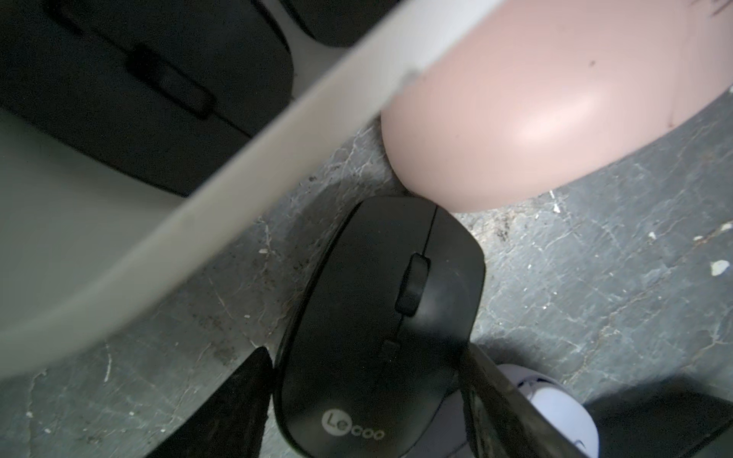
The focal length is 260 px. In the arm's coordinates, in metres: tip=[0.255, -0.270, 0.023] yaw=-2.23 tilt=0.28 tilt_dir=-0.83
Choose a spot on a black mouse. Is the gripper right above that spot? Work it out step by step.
Black mouse: pixel (381, 309)
Going straight down, the gripper lands at: (366, 364)
Offset right in the image ≈ 0.004 m
Offset up in the image ≈ 0.027 m
Image right, in the arm's axes = (cos(yaw), sin(yaw)) = (cos(-2.23), sin(-2.23)) = (-0.612, -0.790)
Image up, in the arm's axes = (-sin(yaw), cos(yaw)) = (0.790, -0.612)
Move = offset right × image right + offset up × image up = 0.004 × (-0.612, -0.790) + 0.027 × (0.790, -0.612) = (0.019, -0.020) m
Target = tip + move = (0.255, -0.270) + (0.019, -0.020) = (0.274, -0.290) m
Distance to move = √(0.019² + (-0.020)²) = 0.028 m
Lined up (within 0.02 m)? 0.028 ≥ 0.02, so no
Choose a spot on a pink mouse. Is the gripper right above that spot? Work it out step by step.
Pink mouse: pixel (515, 118)
Going straight down, the gripper lands at: (366, 364)
Offset right in the image ≈ 0.033 m
Offset up in the image ≈ 0.078 m
Image right, in the arm's axes = (cos(yaw), sin(yaw)) = (cos(-2.23), sin(-2.23)) = (-0.612, -0.790)
Image up, in the arm's axes = (-sin(yaw), cos(yaw)) = (0.790, -0.612)
Move = offset right × image right + offset up × image up = 0.033 × (-0.612, -0.790) + 0.078 × (0.790, -0.612) = (0.041, -0.074) m
Target = tip + move = (0.255, -0.270) + (0.041, -0.074) = (0.296, -0.344) m
Distance to move = √(0.041² + (-0.074)²) = 0.085 m
Lined up (within 0.02 m)? 0.085 ≥ 0.02, so no
